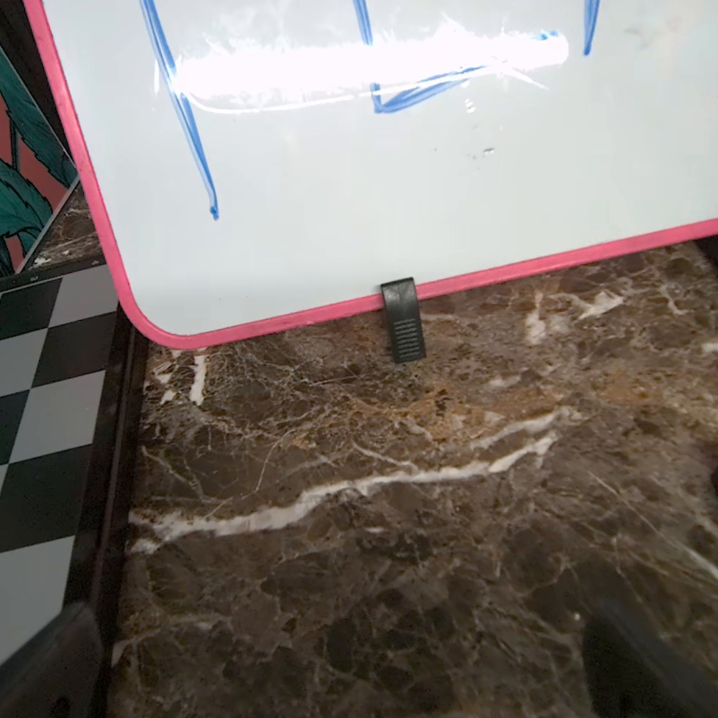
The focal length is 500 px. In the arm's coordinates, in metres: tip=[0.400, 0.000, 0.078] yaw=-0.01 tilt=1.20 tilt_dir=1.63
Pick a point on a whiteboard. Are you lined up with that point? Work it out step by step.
Whiteboard: pixel (358, 104)
Going straight down, the gripper lands at: (379, 690)
Error right in the image ≈ 0.012 m (as if seen from straight overhead; perspective puts the point's pixel left of the landing spot)
Error up in the image ≈ 0.156 m
Image right, in the arm's axes = (cos(yaw), sin(yaw)) = (cos(-0.01), sin(-0.01)) = (1.000, -0.010)
Image up, in the arm's axes = (-sin(yaw), cos(yaw)) = (0.010, 1.000)
Move = error right · image right + error up · image up = 0.012 · (1.000, -0.010) + 0.156 · (0.010, 1.000) = (0.014, 0.156) m
Target = tip + move = (0.400, 0.000) + (0.014, 0.156) = (0.414, 0.156) m
Distance to move = √(0.014² + 0.156²) = 0.157 m
Lined up (within 0.02 m)? 0.157 ≥ 0.02, so no
